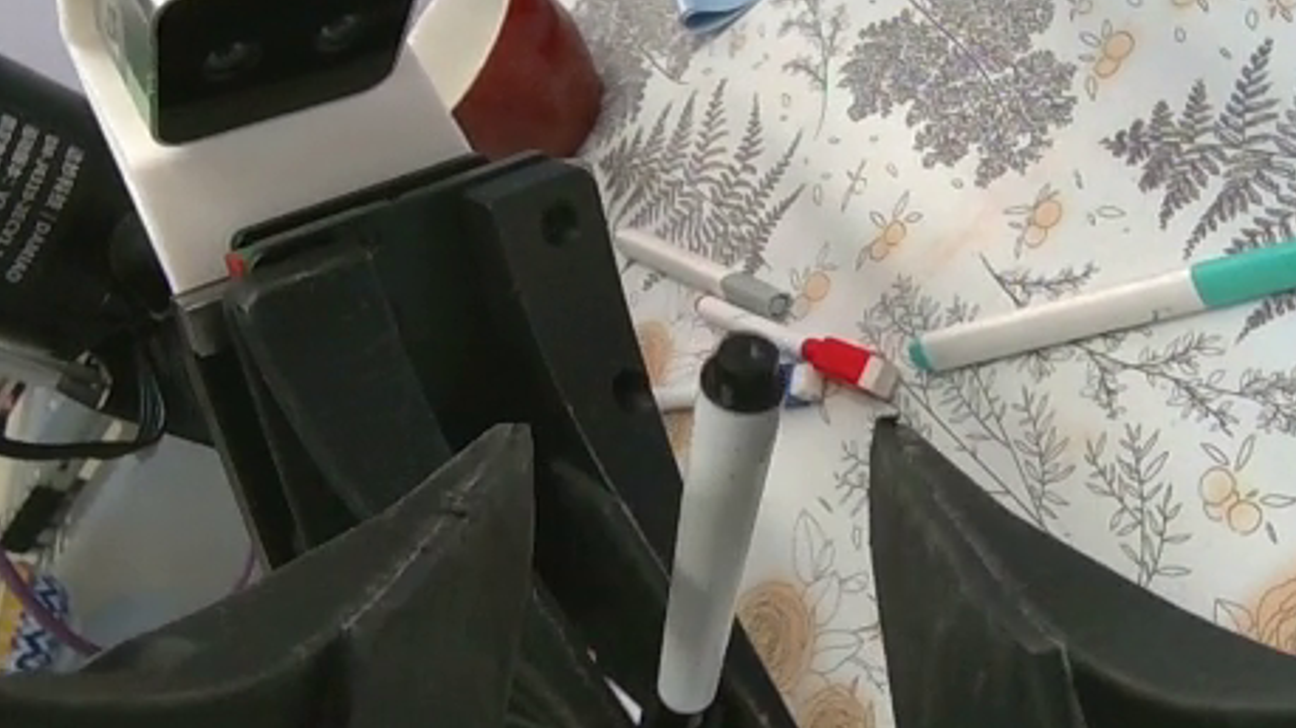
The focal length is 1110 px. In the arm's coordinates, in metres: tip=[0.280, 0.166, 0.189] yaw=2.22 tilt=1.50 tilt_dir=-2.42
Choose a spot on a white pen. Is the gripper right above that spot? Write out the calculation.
White pen: at (1224, 280)
Spot straight below the gripper: (1235, 702)
Offset right in the picture ≈ 0.027 m
Offset up in the picture ≈ 0.100 m
Picture right, in the arm's axes = (cos(yaw), sin(yaw)) = (cos(2.22), sin(2.22)) = (-0.605, 0.797)
Picture up, in the arm's axes = (-sin(yaw), cos(yaw)) = (-0.797, -0.605)
Move = offset right × picture right + offset up × picture up = 0.027 × (-0.605, 0.797) + 0.100 × (-0.797, -0.605) = (-0.096, -0.039) m
New position = tip + move = (0.280, 0.166) + (-0.096, -0.039) = (0.184, 0.127) m
Distance to move = √((-0.096)² + (-0.039)²) = 0.104 m
Lined up (within 0.02 m)? 0.104 ≥ 0.02, so no
